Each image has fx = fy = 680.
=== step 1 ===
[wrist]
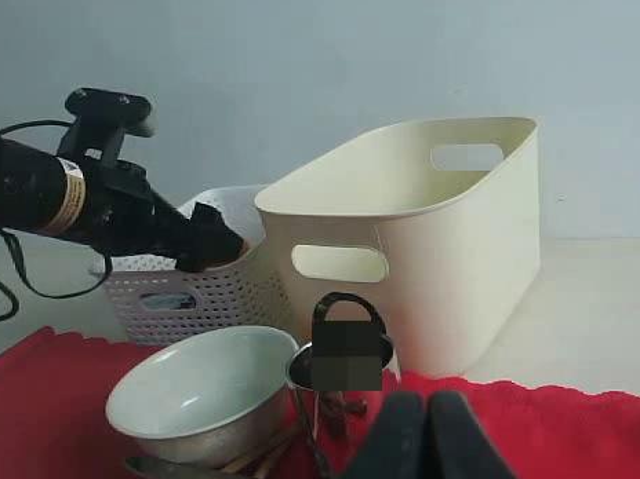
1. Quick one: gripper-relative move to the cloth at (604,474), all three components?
Right 99 mm; down 162 mm; forward 195 mm
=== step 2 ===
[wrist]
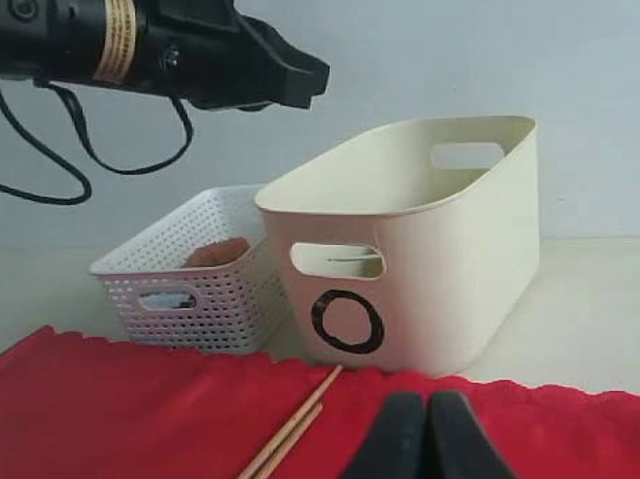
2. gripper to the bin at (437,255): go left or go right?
Right
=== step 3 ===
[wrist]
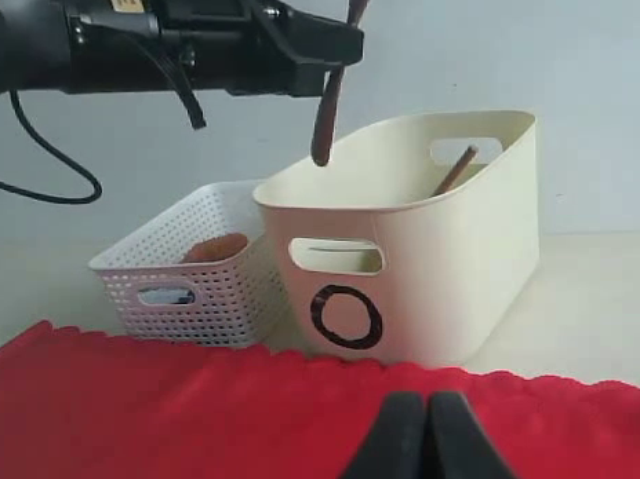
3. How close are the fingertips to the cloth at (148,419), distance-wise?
Around 405 mm
